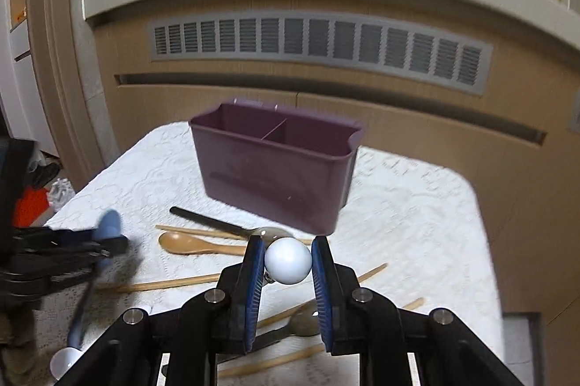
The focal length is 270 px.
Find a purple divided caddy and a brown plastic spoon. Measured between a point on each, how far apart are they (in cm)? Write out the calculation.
Purple divided caddy: pixel (283, 164), depth ≈ 26.4 cm
Brown plastic spoon: pixel (180, 244), depth ≈ 27.5 cm
Offset across the image ≈ 14.3 cm
Depth offset = 27.5 - 26.4 = 1.1 cm
Total distance = √(offset across the image² + depth offset²) = √(14.3² + 1.1²) = 14.3 cm
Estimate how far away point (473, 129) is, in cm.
35.0
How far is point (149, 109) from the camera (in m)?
0.54
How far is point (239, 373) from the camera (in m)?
0.17
